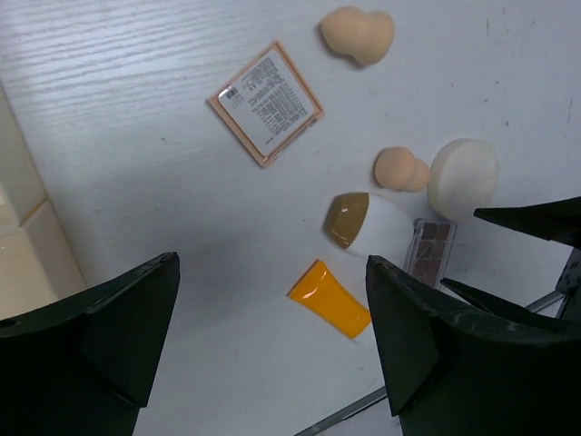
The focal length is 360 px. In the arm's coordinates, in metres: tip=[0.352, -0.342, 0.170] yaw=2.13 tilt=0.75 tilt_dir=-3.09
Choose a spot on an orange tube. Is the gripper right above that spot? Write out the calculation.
Orange tube: at (318, 291)
Going straight down, the gripper lands at: (199, 200)
Error right in the picture ~ 0.104 m
Error up in the picture ~ -0.094 m
Picture right, in the arm's axes = (cos(yaw), sin(yaw)) = (cos(2.13), sin(2.13)) = (-0.531, 0.848)
Picture up, in the arm's axes = (-sin(yaw), cos(yaw)) = (-0.848, -0.531)
Move = error right * picture right + error up * picture up = 0.104 * (-0.531, 0.848) + (-0.094) * (-0.848, -0.531) = (0.024, 0.138) m
New position = tip + move = (0.352, -0.342) + (0.024, 0.138) = (0.376, -0.204) m
Length of the move = sqrt(0.024**2 + 0.138**2) = 0.140 m
Lined up (within 0.02 m)? 0.140 >= 0.02, so no
